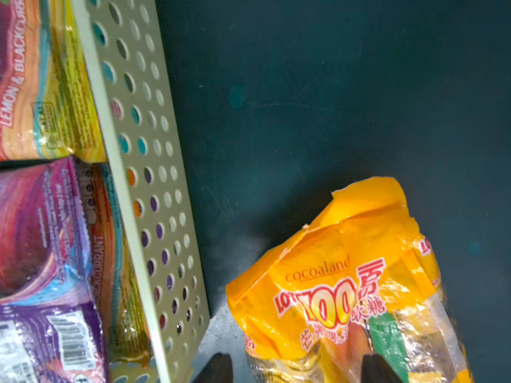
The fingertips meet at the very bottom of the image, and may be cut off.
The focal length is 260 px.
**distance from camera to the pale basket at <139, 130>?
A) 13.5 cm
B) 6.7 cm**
A

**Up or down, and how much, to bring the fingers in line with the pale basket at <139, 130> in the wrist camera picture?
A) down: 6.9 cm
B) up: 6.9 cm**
B

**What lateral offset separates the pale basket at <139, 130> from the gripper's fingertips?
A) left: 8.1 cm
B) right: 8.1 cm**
A

